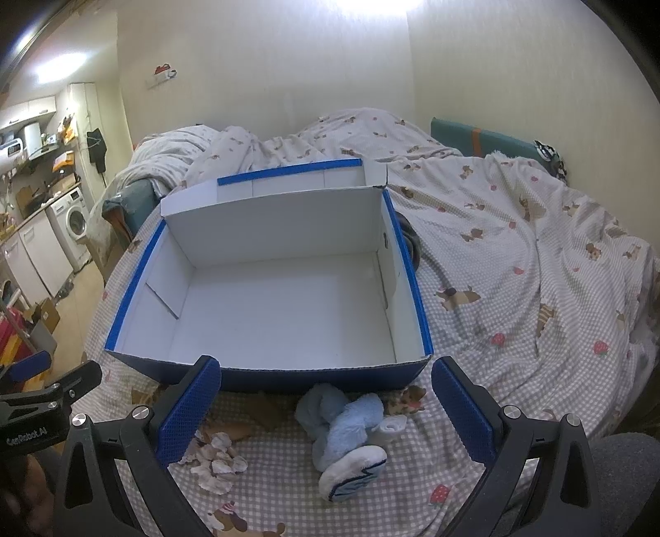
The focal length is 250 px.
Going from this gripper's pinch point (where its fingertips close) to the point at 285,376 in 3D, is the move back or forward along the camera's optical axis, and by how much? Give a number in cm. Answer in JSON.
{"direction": "forward", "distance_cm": 6.6}

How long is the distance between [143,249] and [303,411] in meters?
0.516

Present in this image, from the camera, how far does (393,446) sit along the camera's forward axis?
196 mm

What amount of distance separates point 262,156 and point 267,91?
62.4 centimetres

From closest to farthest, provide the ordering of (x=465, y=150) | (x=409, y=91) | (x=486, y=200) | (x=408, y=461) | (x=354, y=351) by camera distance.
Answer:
(x=408, y=461) < (x=354, y=351) < (x=486, y=200) < (x=465, y=150) < (x=409, y=91)

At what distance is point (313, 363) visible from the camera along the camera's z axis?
0.986 ft

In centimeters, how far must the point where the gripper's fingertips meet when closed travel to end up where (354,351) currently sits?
18.6

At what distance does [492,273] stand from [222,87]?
1.797m

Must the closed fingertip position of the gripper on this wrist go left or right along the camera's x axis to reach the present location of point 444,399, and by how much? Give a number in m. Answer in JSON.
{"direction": "right", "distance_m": 0.047}

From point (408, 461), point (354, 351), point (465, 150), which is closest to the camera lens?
point (408, 461)

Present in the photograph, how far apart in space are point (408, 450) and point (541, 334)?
9.22 inches

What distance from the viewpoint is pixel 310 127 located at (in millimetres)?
1291

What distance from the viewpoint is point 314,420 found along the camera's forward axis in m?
0.211

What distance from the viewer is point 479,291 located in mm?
350

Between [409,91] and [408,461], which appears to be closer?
[408,461]

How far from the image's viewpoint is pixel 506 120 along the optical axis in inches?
31.88

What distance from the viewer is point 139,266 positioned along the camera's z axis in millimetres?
269

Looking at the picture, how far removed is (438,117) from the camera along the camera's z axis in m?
1.285

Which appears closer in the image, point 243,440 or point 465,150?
point 243,440

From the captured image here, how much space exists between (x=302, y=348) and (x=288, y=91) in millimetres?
1697

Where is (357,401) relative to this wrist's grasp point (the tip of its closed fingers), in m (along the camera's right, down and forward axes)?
(0.023, 0.057, 0.061)

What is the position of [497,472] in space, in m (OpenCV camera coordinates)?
(0.043, 0.048, 0.041)

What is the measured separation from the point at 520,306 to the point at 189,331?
0.505 metres

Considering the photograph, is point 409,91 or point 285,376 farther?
point 409,91

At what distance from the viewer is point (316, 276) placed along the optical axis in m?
0.383

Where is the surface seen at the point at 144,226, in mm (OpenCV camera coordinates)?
(-487, -159, 529)

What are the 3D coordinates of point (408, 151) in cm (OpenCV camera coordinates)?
(37.7, -63.4, 103.5)
